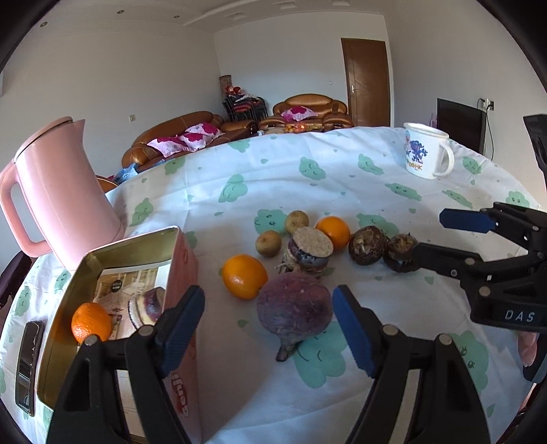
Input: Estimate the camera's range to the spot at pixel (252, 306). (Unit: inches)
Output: 6.5
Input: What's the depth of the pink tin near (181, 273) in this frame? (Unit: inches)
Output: 6.4
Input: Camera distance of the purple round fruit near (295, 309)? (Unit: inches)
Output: 4.5
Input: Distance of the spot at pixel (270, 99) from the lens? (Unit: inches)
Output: 142.4
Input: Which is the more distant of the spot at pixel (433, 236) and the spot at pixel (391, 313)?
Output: spot at pixel (433, 236)
